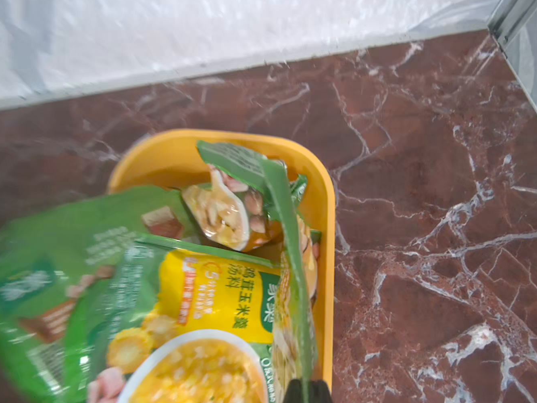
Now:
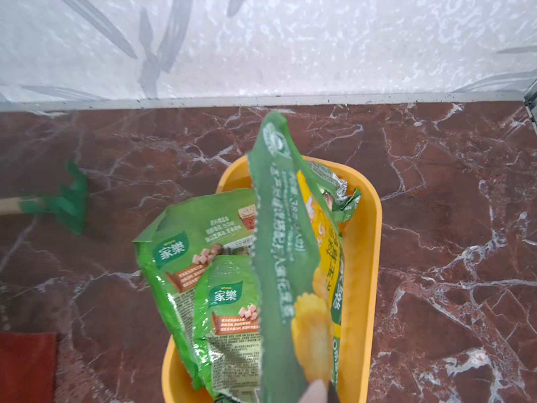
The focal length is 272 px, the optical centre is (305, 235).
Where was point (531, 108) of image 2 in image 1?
[497, 37]
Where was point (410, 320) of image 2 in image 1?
[397, 308]
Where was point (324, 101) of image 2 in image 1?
[259, 62]
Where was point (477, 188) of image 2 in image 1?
[452, 137]
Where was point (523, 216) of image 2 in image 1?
[507, 159]
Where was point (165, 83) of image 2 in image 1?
[50, 68]
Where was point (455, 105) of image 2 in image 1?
[413, 45]
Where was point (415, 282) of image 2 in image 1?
[396, 260]
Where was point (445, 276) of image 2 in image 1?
[430, 246]
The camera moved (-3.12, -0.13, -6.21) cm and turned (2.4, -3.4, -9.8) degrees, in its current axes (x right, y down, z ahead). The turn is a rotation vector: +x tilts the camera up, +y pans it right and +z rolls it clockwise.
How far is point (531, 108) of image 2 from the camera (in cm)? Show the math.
Same point in image 1: (497, 37)
Lens distortion: small, but non-square pixels can throw off triangulation
Depth ≈ 44.8 cm
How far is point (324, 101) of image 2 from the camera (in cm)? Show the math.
Same point in image 1: (259, 62)
Lens distortion: small, but non-square pixels can throw off triangulation
Depth ≈ 39.3 cm
